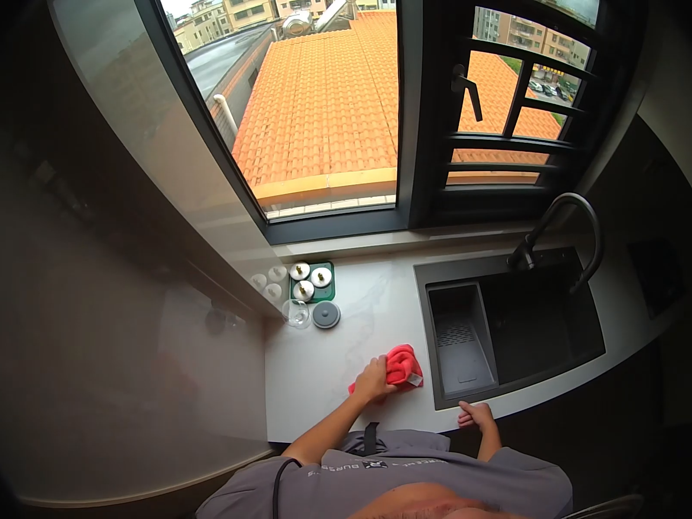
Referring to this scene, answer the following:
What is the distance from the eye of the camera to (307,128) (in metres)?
4.81

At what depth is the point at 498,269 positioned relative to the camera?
33.62 inches

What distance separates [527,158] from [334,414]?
5418mm

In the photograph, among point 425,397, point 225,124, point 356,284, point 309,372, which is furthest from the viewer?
point 225,124

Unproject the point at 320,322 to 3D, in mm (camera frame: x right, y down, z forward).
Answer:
(-79, 194, 801)

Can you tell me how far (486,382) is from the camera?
68.8cm

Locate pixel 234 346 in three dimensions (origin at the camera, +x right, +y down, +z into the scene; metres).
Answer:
(-0.366, 0.283, 0.785)

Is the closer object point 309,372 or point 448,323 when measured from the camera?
point 309,372

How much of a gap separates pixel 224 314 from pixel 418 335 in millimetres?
632

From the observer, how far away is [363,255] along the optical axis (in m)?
0.89

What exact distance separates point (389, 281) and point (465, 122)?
516.0 centimetres

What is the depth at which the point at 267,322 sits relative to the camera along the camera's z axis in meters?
0.81

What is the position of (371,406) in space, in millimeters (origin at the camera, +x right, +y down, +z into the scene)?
(72, 420, 672)

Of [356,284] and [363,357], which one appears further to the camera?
[356,284]

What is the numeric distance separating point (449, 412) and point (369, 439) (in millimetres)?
334

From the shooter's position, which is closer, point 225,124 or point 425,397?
point 425,397

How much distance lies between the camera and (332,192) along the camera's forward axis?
4371 mm

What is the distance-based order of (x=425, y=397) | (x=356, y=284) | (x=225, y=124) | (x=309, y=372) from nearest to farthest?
(x=425, y=397)
(x=309, y=372)
(x=356, y=284)
(x=225, y=124)

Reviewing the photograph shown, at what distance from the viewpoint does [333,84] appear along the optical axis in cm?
570.5

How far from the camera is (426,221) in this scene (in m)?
0.84

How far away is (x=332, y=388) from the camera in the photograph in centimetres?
70.7

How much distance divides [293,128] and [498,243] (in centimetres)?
495.1

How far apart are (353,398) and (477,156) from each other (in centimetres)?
458.6
